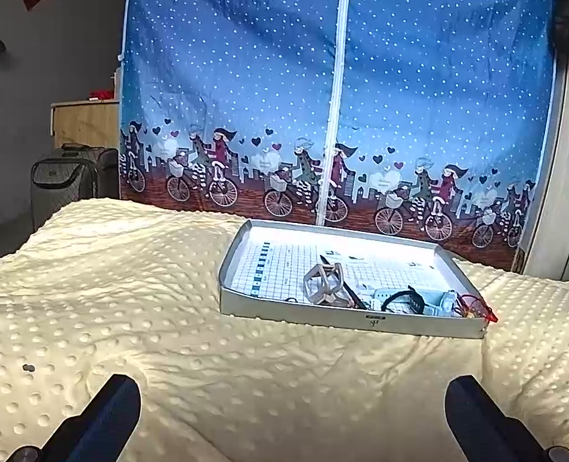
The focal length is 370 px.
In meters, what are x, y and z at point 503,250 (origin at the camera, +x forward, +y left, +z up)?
(1.217, -0.826, -0.052)

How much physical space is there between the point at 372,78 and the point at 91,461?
3.844 feet

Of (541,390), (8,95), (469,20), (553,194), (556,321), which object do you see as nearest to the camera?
(541,390)

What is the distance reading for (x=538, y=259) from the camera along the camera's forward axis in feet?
4.067

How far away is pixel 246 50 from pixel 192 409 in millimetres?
1116

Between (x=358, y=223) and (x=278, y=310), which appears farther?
(x=358, y=223)

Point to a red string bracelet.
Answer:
(475,306)

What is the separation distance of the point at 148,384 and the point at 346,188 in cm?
97.6

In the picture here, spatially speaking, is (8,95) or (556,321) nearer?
(556,321)

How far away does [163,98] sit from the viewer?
1172 mm

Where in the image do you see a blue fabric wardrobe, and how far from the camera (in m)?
(341, 68), 1.064 m

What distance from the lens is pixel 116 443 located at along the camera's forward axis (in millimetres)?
78

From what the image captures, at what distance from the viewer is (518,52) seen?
96.4 cm

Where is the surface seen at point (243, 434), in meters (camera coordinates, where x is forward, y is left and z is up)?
(0.236, 0.031, -0.146)

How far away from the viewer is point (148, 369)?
11.23 inches

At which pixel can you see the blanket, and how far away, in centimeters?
(240,425), 24.3 centimeters

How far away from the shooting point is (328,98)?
1101 mm

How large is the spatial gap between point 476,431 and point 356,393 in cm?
26.0

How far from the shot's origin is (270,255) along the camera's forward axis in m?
0.580

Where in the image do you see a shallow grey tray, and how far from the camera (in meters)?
(347, 321), 0.415 meters

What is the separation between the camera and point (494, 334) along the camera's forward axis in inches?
16.81
